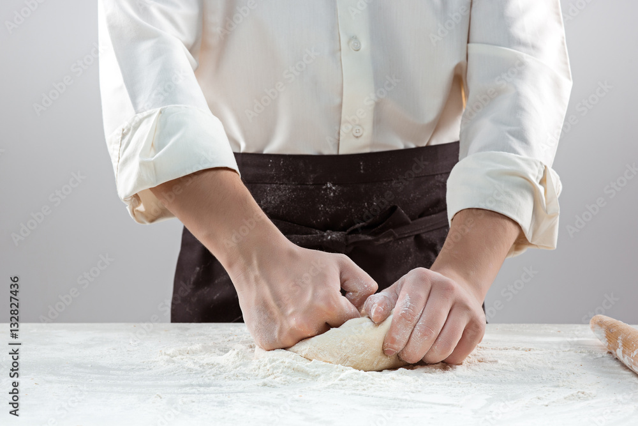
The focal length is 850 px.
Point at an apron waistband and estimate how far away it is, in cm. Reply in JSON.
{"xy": [348, 166], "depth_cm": 107.7}
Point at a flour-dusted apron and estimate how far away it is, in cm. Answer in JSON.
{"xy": [332, 218], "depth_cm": 108.3}
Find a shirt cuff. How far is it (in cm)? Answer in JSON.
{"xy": [164, 154], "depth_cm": 88.1}
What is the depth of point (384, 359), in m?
0.841
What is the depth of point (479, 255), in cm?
91.7
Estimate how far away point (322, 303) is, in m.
0.843
